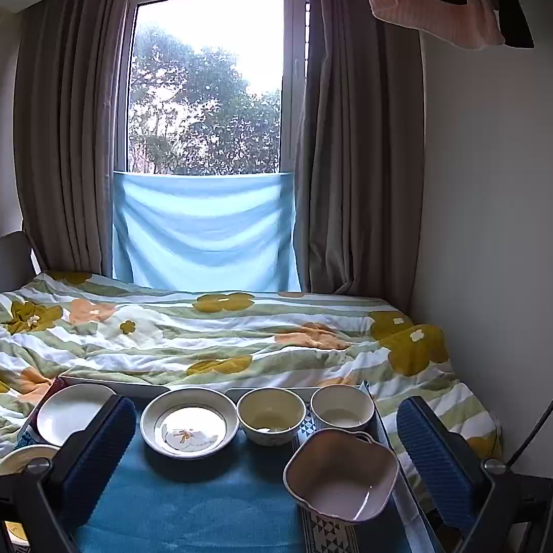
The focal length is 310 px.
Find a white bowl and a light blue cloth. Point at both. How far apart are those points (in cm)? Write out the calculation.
White bowl: at (270, 413), depth ≈ 54.0 cm
Light blue cloth: at (186, 233), depth ≈ 165.2 cm
Gap in the image plane ≈ 75.2 cm
Depth gap = 165.2 − 54.0 = 111.2 cm
Total distance = √(gap in the image plane² + depth gap²) = √(75.2² + 111.2²) = 134.2 cm
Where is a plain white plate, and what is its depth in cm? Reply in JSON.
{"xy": [73, 407], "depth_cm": 53.3}
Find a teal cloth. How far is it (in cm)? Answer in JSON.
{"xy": [206, 540], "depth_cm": 32.9}
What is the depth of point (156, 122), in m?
1.425
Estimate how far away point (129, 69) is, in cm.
123.9
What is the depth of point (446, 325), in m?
1.236
